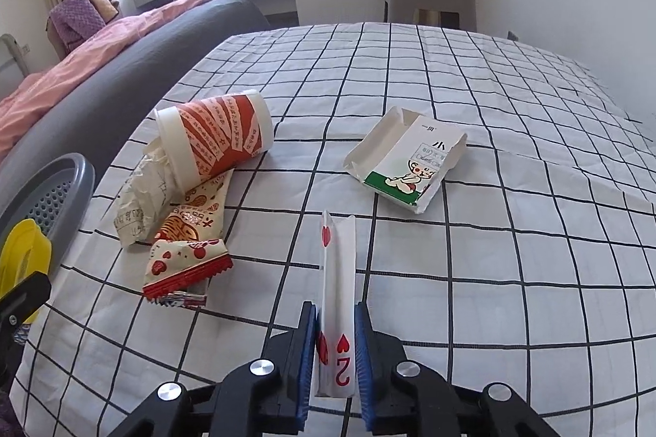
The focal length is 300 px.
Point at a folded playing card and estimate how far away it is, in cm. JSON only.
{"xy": [337, 280], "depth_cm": 12.9}
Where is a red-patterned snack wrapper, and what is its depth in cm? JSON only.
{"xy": [187, 246], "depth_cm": 13.7}
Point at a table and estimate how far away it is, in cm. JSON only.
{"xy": [530, 251], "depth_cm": 16.4}
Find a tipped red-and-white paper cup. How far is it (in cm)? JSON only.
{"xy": [216, 138], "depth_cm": 18.7}
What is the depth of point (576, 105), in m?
0.269
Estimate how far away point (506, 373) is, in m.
0.124
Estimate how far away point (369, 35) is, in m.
0.403
